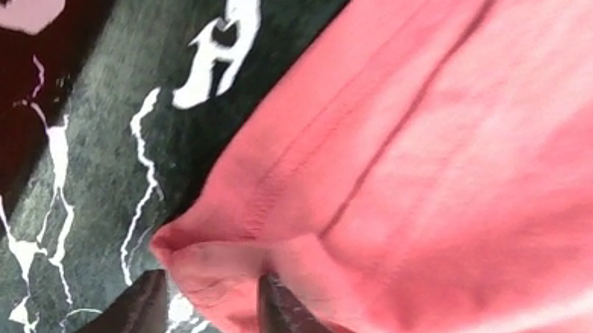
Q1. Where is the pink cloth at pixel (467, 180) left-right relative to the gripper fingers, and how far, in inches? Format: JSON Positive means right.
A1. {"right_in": 2.7}

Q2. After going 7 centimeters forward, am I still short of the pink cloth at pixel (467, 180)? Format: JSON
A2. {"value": false}

